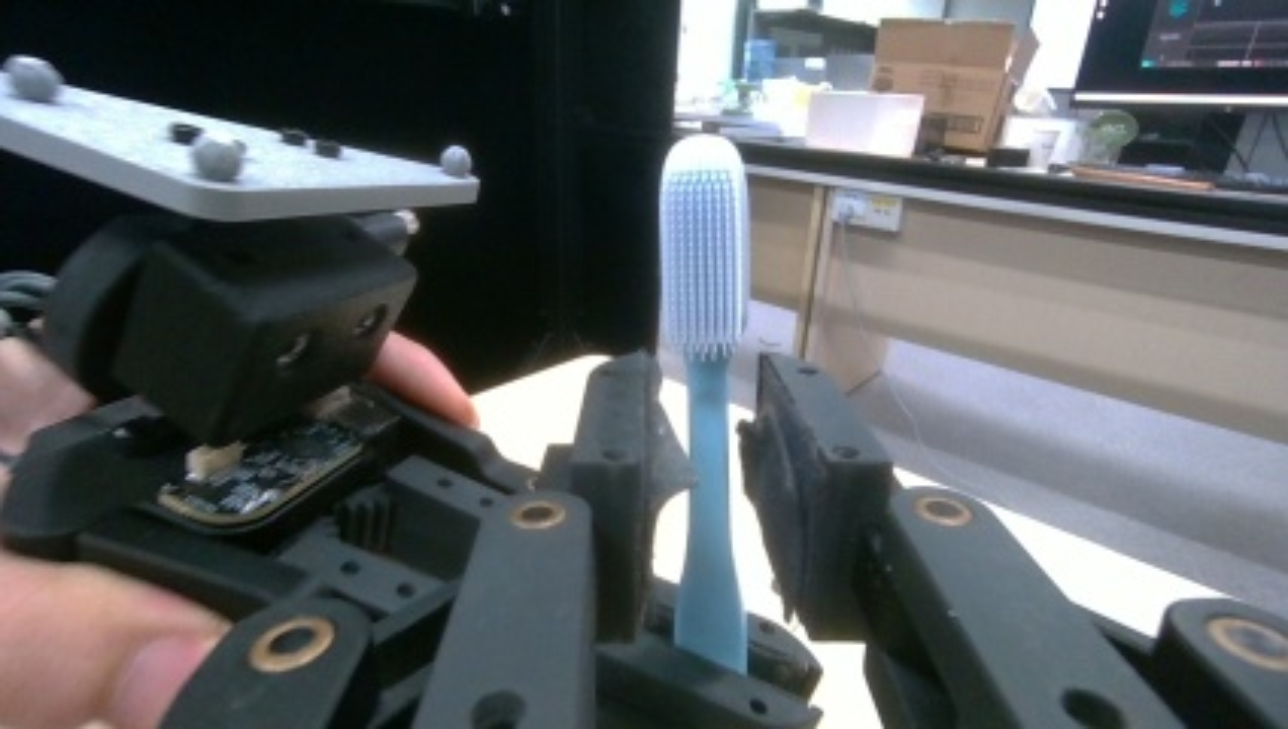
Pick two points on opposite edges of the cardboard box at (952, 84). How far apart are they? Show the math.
Actual span ~ 34.6 cm
Edge pixels: (873, 82), (1015, 87)
Span in pixels = sqrt((1015 - 873)**2 + (87 - 82)**2) = 142 px
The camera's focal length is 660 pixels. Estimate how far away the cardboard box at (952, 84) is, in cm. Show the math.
Depth = focal length * actual span / span in pixels = 660 * 34.6 / 142 = 160.8 cm
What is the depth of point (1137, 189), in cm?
86.4
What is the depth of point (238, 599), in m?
0.099
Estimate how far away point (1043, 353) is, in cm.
138.9
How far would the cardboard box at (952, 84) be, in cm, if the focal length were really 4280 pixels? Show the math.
Depth = focal length * actual span / span in pixels = 4280 * 34.6 / 142 = 1042.9 cm
